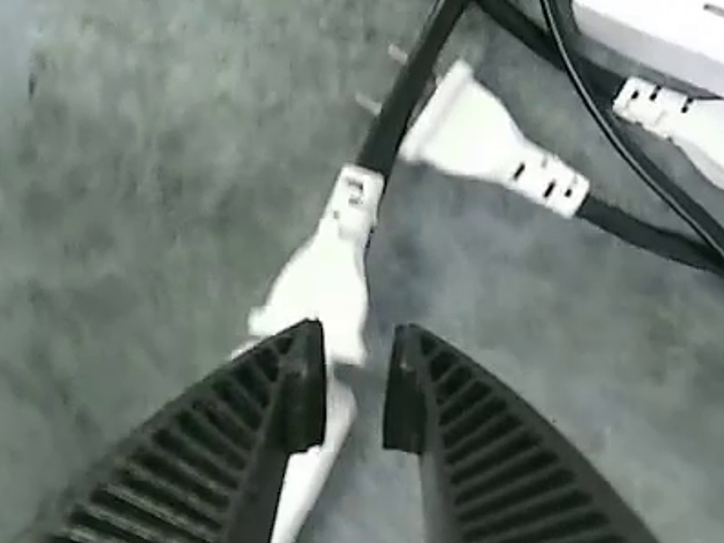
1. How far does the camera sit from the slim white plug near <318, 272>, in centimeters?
I'd say 16.9 cm.
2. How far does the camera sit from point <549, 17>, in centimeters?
I'd say 17.6 cm.
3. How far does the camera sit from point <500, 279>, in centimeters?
I'd say 18.5 cm.
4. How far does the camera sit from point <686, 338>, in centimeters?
I'd say 18.1 cm.
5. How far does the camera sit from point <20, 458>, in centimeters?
I'd say 19.8 cm.
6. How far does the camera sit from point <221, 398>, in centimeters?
I'd say 11.2 cm.
